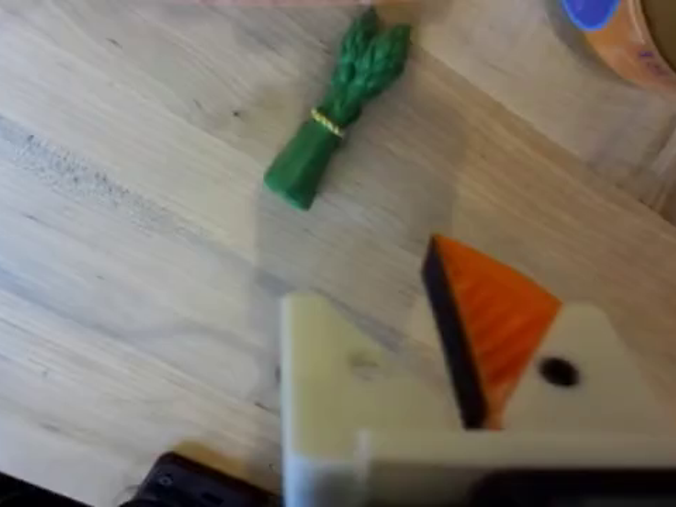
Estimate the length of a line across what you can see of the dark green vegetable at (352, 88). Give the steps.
Actual span ≈ 10.0 cm
Endpoints: (287, 202), (388, 27)
Span in pixels = √((388 − 287)² + (202 − 27)²) = 202 px
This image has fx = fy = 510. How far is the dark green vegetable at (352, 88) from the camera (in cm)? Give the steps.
Distance = focal length × actual span ÷ span in pixels = 510 × 10.0 ÷ 202 = 25.2 cm
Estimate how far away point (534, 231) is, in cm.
29.2
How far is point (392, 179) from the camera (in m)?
0.282
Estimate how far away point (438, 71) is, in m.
0.267
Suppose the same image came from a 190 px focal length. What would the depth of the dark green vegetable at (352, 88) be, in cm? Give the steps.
Distance = focal length × actual span ÷ span in pixels = 190 × 10.0 ÷ 202 = 9.4 cm
